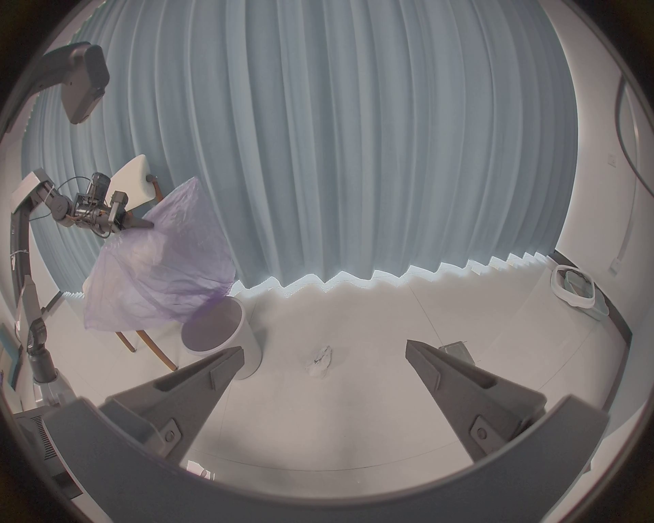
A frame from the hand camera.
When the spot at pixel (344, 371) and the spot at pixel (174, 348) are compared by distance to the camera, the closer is the spot at pixel (344, 371).
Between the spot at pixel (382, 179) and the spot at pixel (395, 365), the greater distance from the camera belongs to the spot at pixel (382, 179).
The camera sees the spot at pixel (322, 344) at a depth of 64.2 cm.
